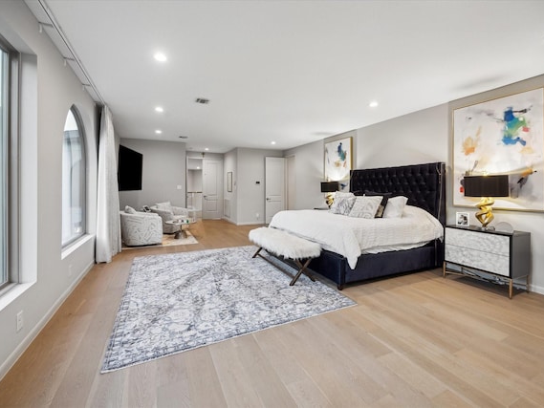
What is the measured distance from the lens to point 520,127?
3078 millimetres

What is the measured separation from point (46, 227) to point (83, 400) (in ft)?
4.96

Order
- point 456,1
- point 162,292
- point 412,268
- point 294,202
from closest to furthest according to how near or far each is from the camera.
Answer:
1. point 456,1
2. point 162,292
3. point 412,268
4. point 294,202

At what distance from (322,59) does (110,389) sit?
3.12 meters

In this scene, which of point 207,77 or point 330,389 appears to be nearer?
point 330,389

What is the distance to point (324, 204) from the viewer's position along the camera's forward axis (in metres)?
6.52

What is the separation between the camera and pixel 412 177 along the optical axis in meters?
4.25

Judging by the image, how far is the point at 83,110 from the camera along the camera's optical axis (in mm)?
3325

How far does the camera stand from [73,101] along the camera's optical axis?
2.83 metres

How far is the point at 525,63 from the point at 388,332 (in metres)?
3.05

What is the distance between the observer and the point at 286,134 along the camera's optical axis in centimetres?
601

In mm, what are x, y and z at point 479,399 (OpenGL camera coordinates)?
(1140, -1079, -1434)

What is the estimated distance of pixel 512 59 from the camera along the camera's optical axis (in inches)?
103

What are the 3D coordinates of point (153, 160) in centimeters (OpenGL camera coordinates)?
(-323, 119, -684)

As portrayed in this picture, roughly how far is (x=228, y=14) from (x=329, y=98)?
6.97 feet

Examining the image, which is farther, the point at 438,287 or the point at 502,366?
the point at 438,287

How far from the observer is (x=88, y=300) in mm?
2595

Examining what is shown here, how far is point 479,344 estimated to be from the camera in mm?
1955

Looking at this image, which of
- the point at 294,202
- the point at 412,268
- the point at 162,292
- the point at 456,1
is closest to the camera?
the point at 456,1

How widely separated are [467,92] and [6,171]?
4.97 metres

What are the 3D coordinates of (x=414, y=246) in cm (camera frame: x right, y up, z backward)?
(197, -60, -359)

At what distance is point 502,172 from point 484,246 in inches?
38.9

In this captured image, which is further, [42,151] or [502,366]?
[42,151]
